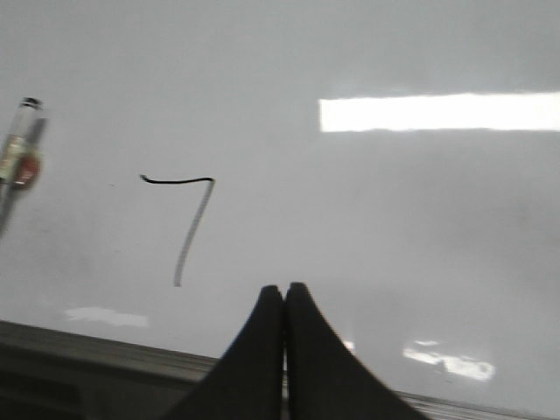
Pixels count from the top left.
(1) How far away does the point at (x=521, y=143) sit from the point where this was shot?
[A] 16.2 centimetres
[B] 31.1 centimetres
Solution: B
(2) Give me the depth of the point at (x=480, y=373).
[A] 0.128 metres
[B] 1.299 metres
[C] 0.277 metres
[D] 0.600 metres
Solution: C
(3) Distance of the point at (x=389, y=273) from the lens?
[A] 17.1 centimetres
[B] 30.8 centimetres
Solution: B
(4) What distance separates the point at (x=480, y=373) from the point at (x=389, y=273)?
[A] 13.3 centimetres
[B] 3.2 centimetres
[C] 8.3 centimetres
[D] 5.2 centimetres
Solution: C
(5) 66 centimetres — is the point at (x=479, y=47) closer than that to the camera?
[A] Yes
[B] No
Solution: A
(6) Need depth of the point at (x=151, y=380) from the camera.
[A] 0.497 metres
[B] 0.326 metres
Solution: B
